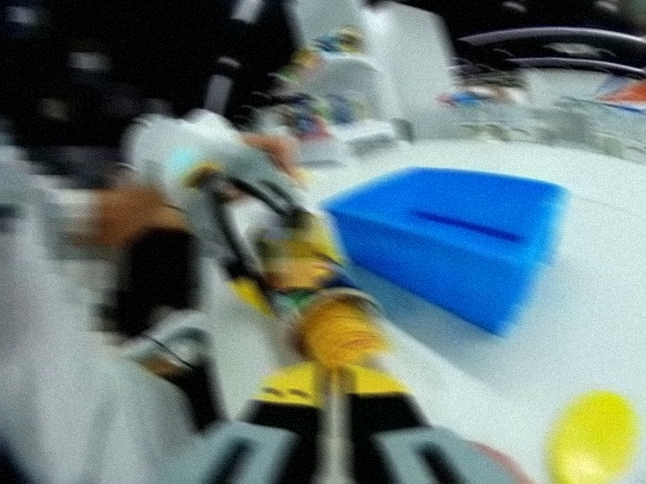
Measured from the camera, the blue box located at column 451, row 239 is 14 centimeters away.
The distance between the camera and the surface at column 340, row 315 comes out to 15 centimeters.
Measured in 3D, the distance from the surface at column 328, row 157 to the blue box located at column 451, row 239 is 108 centimeters.
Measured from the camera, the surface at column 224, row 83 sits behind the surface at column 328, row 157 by 253 centimeters.
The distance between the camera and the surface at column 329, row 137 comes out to 104 centimeters.
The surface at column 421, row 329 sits 18 centimeters from the camera.
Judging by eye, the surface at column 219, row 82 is 353 centimeters from the camera.
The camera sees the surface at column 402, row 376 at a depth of 15 centimeters.
